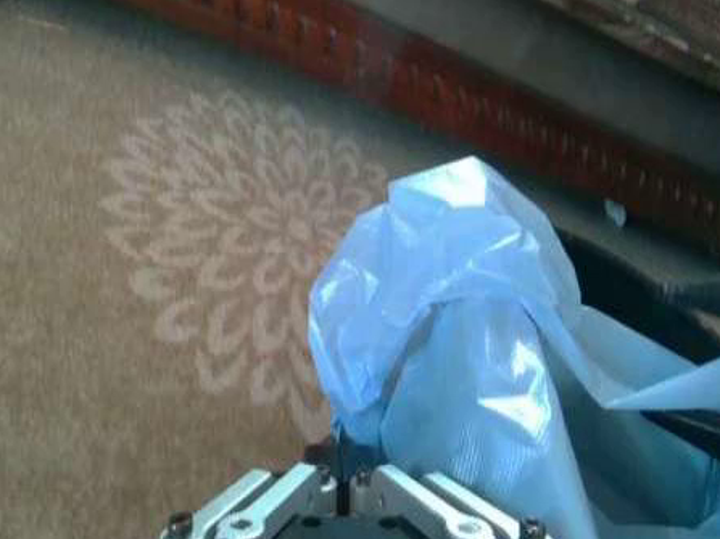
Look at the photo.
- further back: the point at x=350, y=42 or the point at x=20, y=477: The point at x=350, y=42.
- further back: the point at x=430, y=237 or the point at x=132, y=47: The point at x=132, y=47.
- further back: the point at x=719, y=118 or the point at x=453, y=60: The point at x=719, y=118.
